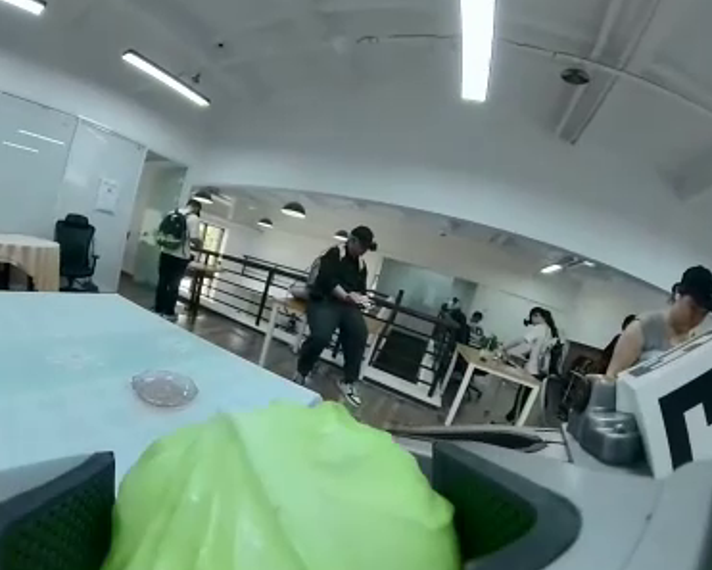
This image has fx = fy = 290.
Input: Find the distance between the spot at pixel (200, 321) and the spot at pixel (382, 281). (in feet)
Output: 10.0 ft
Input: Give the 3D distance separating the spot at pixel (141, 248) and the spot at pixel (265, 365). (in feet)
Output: 11.6 ft
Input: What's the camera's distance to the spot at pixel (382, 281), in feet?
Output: 16.8 ft
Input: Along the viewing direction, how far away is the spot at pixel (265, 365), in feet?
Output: 9.3 ft
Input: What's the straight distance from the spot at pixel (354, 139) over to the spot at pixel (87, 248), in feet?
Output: 12.0 ft
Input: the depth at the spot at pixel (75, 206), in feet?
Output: 8.1 ft
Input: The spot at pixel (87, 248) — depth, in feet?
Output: 8.3 ft
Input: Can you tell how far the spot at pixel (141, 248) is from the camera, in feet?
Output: 13.9 ft
